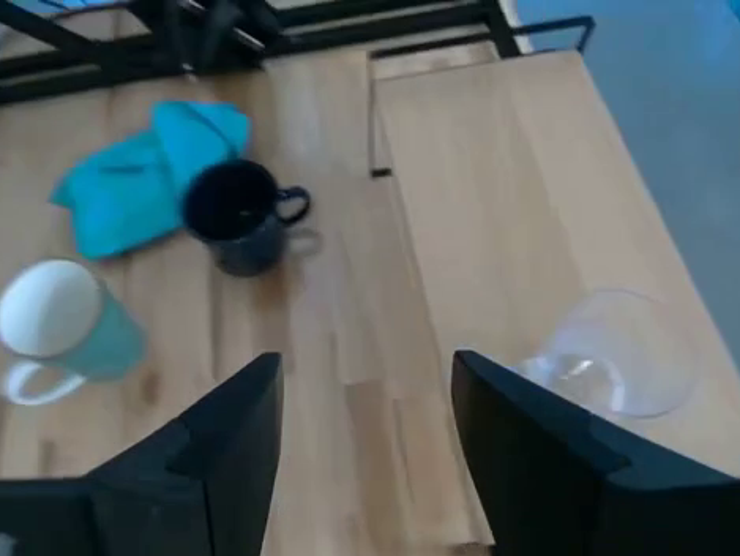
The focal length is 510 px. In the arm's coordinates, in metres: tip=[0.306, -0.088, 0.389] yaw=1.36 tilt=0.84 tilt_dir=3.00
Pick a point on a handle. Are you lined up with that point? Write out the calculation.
Handle: at (22, 370)
Spot straight below the gripper: (374, 509)
Gap right in the image ≈ -0.304 m
Gap up in the image ≈ 0.106 m
Image right, in the arm's axes = (cos(yaw), sin(yaw)) = (cos(1.36), sin(1.36)) = (0.209, 0.978)
Image up, in the arm's axes = (-sin(yaw), cos(yaw)) = (-0.978, 0.209)
Move = gap right × image right + gap up × image up = -0.304 × (0.209, 0.978) + 0.106 × (-0.978, 0.209) = (-0.167, -0.275) m
Goal = tip + move = (0.306, -0.088) + (-0.167, -0.275) = (0.139, -0.363) m
Length of the move = √((-0.167)² + (-0.275)²) = 0.322 m
Lined up (within 0.02 m)? 0.322 ≥ 0.02, so no
